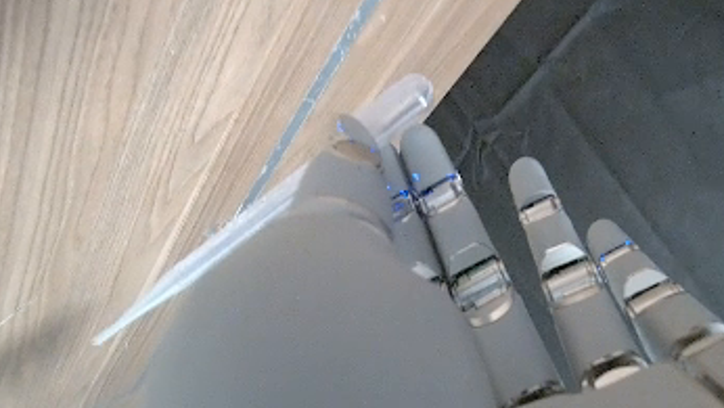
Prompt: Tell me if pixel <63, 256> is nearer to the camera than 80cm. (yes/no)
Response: Yes.

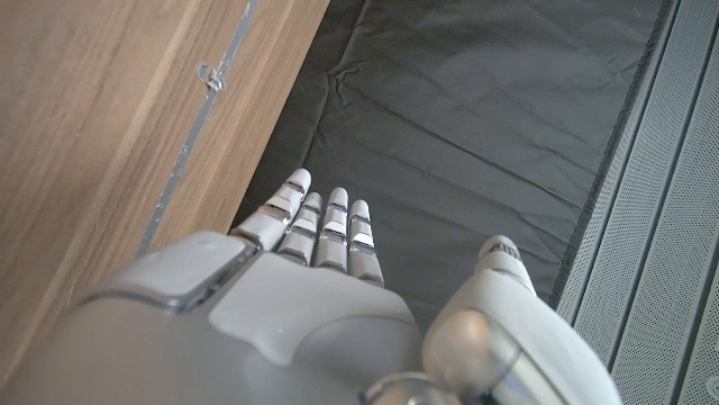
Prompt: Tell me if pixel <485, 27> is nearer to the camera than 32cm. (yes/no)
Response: No.

